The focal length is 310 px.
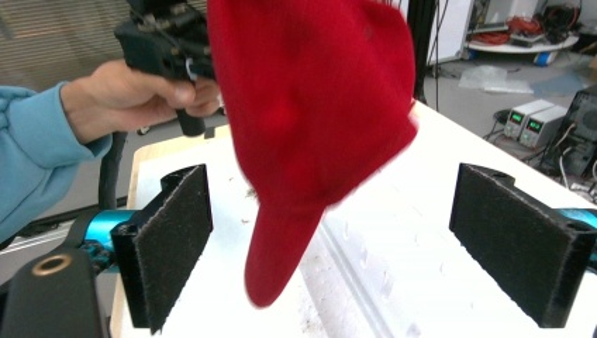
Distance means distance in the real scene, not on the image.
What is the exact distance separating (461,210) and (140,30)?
0.24 meters

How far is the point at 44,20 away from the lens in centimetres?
190.7

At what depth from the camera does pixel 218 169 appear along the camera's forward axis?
1.647 feet

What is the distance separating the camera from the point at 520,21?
2.40 metres

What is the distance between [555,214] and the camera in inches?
2.67

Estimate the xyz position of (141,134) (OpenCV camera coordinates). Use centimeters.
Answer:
(-102.5, -22.3, 199.4)

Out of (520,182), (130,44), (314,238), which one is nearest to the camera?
(130,44)

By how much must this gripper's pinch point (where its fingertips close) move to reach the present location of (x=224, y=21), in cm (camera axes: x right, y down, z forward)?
(-3.7, -6.2, 0.3)

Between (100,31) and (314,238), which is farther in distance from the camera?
(100,31)

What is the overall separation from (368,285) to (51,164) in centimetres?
32.6

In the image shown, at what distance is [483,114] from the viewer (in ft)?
6.20

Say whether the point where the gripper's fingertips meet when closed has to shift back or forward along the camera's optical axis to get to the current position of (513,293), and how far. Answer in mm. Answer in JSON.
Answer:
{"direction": "back", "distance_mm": 35}

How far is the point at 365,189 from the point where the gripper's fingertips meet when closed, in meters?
0.33

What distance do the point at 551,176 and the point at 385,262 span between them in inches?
56.91

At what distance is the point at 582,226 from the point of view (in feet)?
0.21

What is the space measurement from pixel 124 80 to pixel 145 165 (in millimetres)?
324

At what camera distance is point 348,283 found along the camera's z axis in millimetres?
319

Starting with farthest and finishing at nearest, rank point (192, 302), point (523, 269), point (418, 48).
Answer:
point (418, 48), point (192, 302), point (523, 269)

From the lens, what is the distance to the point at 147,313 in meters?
0.06

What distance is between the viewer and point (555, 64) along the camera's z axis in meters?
2.39

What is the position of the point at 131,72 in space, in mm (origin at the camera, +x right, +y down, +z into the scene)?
(-132, -76, 241)

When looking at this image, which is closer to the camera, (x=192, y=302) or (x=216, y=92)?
(x=216, y=92)

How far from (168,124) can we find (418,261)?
2031mm

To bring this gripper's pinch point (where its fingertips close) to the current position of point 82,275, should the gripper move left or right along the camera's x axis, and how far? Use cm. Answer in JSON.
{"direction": "left", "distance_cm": 4.6}

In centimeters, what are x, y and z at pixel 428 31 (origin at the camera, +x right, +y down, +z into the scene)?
(56.6, -59.4, 132.0)

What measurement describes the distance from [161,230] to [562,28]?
3.46m

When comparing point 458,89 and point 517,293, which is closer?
point 517,293
